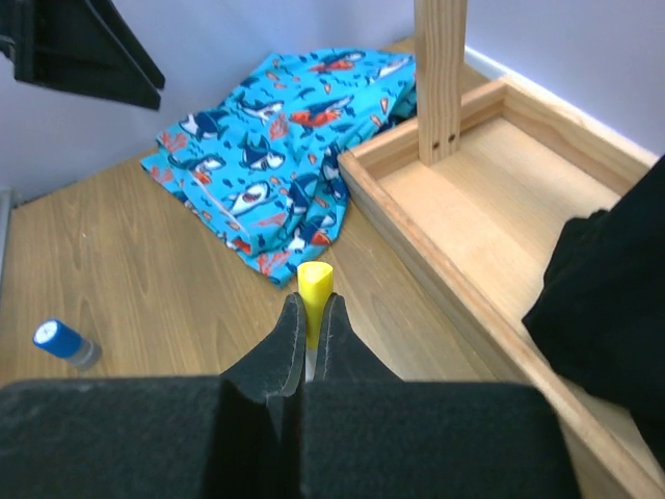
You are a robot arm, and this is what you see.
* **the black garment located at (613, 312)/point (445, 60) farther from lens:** point (445, 60)
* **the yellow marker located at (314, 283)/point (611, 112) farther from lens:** point (611, 112)
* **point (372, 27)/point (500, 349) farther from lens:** point (372, 27)
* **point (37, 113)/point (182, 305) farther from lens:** point (37, 113)
